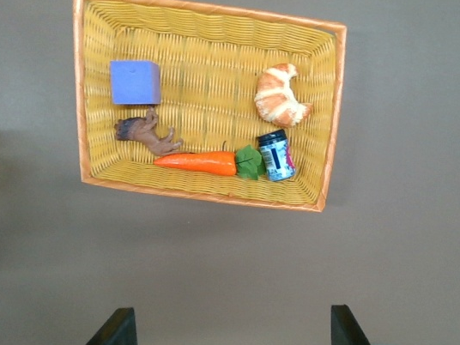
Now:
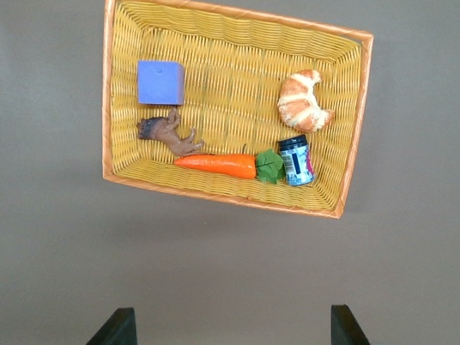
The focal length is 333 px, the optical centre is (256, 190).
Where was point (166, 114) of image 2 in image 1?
[143, 114]
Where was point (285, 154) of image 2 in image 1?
[264, 149]
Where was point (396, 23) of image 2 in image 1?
[371, 13]
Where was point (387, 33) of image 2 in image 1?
[362, 24]
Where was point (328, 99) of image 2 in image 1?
[305, 92]
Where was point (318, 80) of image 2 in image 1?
[294, 73]
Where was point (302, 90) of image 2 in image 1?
[278, 84]
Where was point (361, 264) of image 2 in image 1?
[347, 257]
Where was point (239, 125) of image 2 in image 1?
[218, 122]
